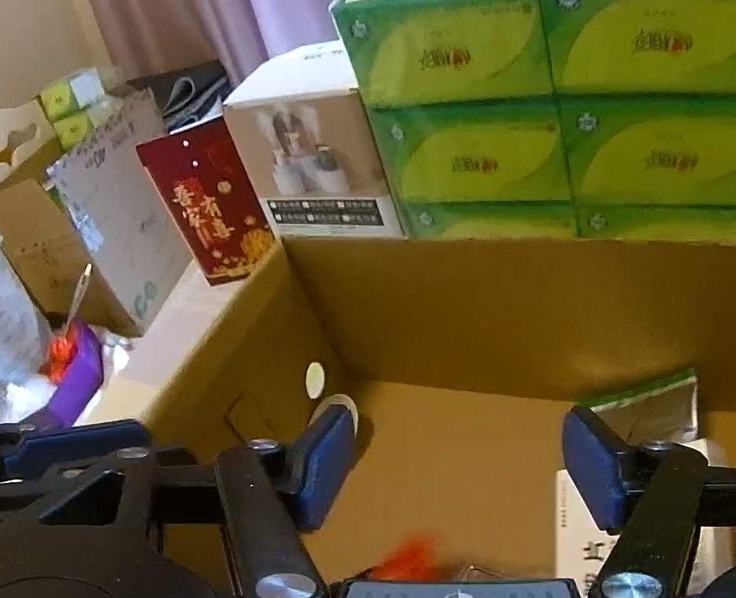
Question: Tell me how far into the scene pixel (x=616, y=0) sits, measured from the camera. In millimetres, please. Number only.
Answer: 268

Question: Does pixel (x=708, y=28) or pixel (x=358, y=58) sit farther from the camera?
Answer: pixel (x=358, y=58)

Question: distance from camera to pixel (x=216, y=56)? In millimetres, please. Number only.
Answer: 1530

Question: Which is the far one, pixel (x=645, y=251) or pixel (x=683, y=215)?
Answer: pixel (x=683, y=215)

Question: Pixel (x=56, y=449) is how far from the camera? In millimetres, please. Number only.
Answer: 191

